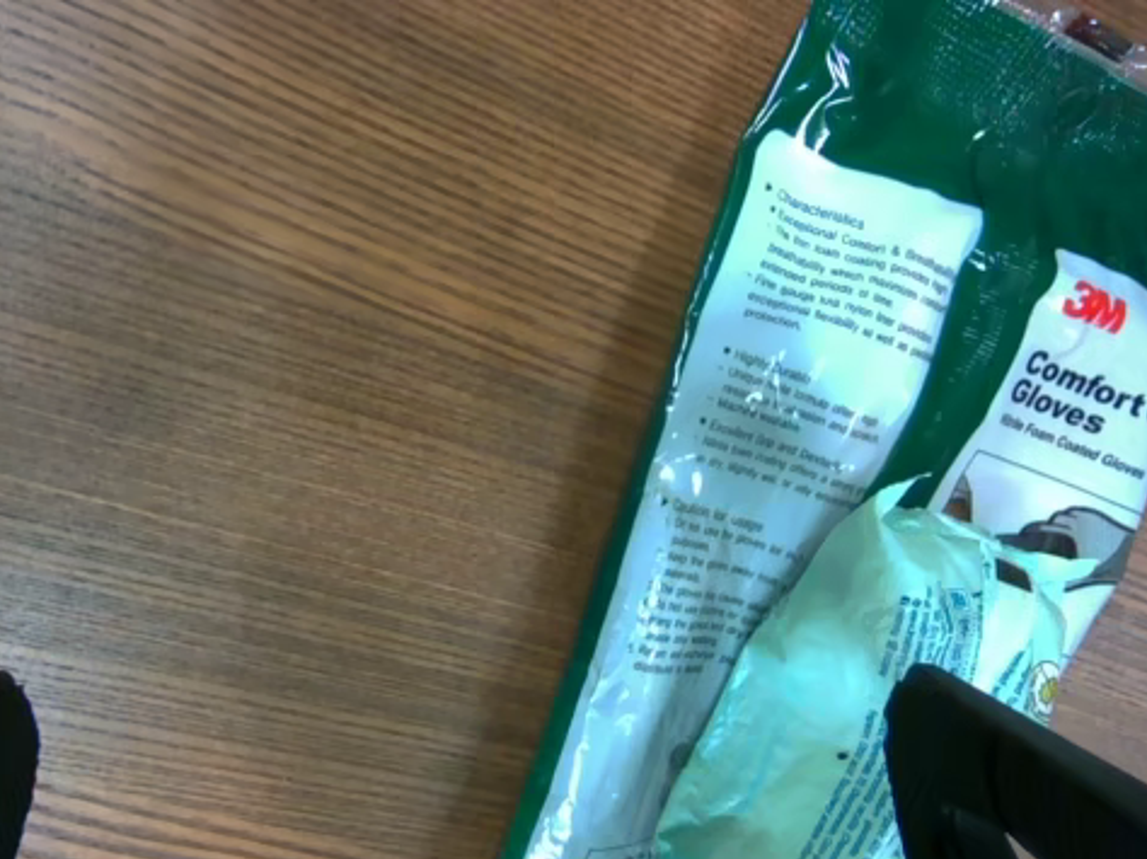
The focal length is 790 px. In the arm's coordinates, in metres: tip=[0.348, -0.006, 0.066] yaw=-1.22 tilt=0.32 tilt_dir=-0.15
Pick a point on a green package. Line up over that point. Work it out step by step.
Green package: pixel (964, 330)
Going straight down, the gripper lands at: (416, 528)
Offset right in the image ≈ 0.115 m
Offset up in the image ≈ 0.044 m
Image right, in the arm's axes = (cos(yaw), sin(yaw)) = (cos(-1.22), sin(-1.22)) = (0.344, -0.939)
Image up, in the arm's axes = (-sin(yaw), cos(yaw)) = (0.939, 0.344)
Move = offset right * image right + offset up * image up = 0.115 * (0.344, -0.939) + 0.044 * (0.939, 0.344) = (0.081, -0.093) m
Goal = tip + move = (0.348, -0.006) + (0.081, -0.093) = (0.429, -0.099) m
Length of the move = sqrt(0.081^2 + (-0.093)^2) = 0.123 m
Already lined up (within 0.02 m)? 0.123 >= 0.02, so no
